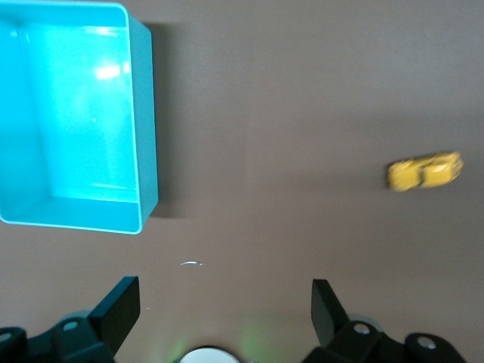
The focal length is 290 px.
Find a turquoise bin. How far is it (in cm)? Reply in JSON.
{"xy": [78, 149], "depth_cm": 53.2}
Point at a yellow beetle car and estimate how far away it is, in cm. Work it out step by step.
Location: (434, 170)
Edge pixels: (387, 179), (462, 165)
Span in pixels = √((462 − 387)² + (179 − 165)²) = 76 px
Real span ≈ 12.2 cm
Distance = focal length × real span ÷ span in pixels = 290 × 12.2 ÷ 76 = 46.6 cm
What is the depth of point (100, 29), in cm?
46.5
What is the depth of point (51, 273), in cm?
62.3
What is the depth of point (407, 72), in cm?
45.0
